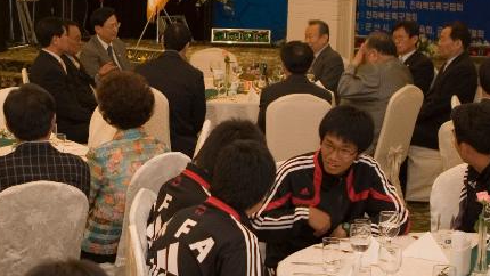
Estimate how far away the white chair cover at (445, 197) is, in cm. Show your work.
Edges: (457, 164), (445, 230)
Real span ≈ 28.9 cm
Span in pixels = √((457 − 445)² + (230 − 164)²) = 67 px
Focal length ≈ 1150 px
Distance = focal length × real span ÷ span in pixels = 1150 × 28.9 ÷ 67 = 496.0 cm
